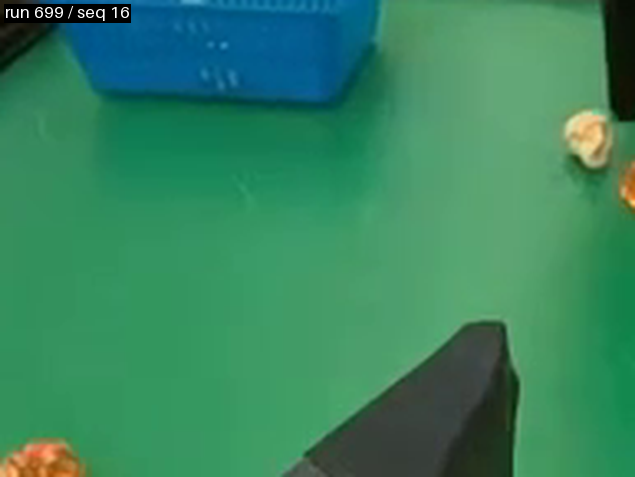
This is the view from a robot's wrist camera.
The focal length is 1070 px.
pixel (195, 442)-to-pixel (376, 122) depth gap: 17 cm.
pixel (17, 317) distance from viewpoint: 43 cm.
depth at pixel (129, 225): 47 cm.
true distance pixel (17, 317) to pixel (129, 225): 7 cm.
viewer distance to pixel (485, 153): 49 cm.
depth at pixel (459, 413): 8 cm.
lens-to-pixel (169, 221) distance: 47 cm.
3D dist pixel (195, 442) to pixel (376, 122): 22 cm.
